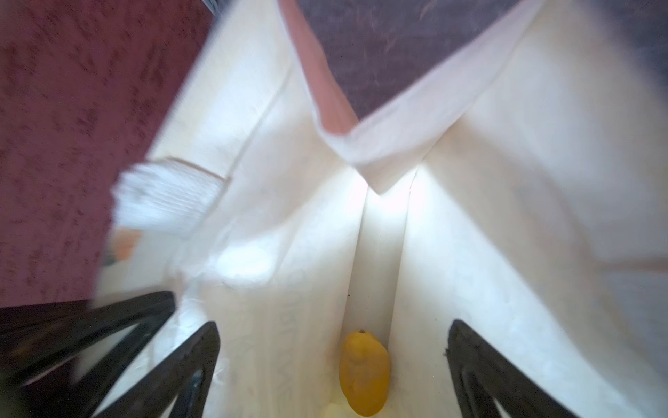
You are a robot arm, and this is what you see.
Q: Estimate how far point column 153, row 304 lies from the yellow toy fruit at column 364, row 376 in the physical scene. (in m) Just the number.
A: 0.227
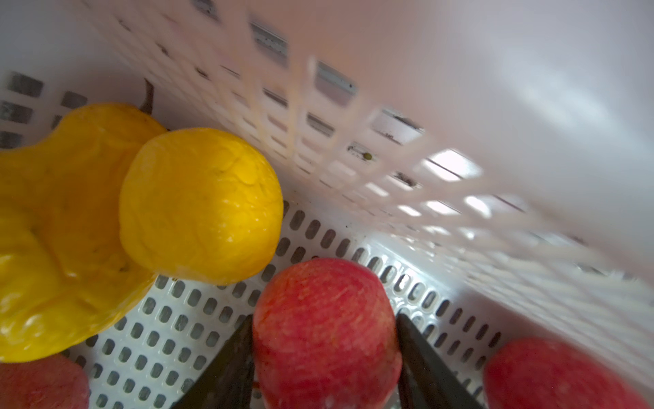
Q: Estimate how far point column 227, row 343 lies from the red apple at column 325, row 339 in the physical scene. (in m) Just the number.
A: 0.034
